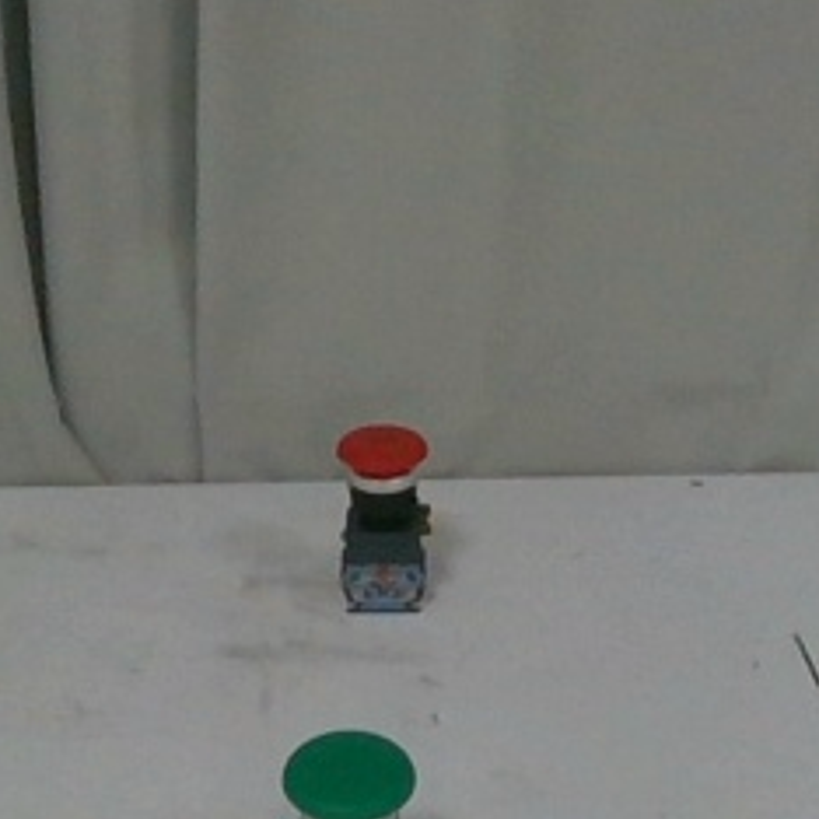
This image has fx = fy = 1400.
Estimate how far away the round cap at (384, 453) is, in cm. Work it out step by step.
True size ~ 3.6 cm
Opposite edges: (337, 453), (425, 453)
Apparent size = 425 - 337 = 88 px
Distance = focal length * true size / apparent size = 1400 * 3.6 / 88 = 57.3 cm
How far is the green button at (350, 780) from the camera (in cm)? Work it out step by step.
True size ~ 3.8 cm
Opposite edges: (285, 780), (414, 780)
Apparent size = 414 - 285 = 129 px
Distance = focal length * true size / apparent size = 1400 * 3.8 / 129 = 41.2 cm
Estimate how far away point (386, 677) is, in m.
0.57
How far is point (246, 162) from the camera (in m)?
0.60
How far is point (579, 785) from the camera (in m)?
0.51
